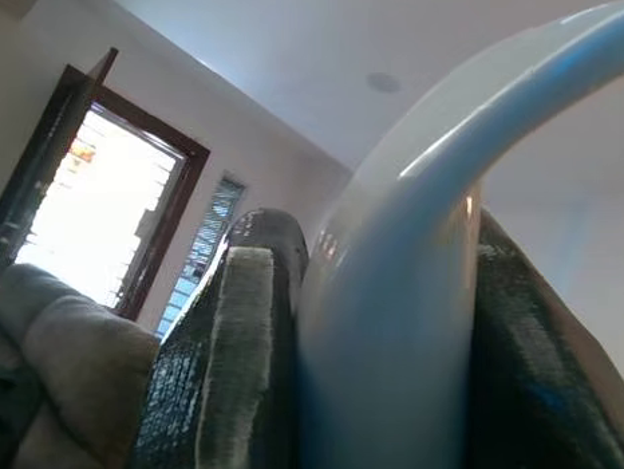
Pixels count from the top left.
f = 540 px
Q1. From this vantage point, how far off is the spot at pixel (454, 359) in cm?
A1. ~6.2 cm.

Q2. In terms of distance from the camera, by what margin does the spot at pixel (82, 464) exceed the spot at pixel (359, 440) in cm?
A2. ~82.4 cm.

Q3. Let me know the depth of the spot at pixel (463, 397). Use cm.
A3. ~6.3 cm.

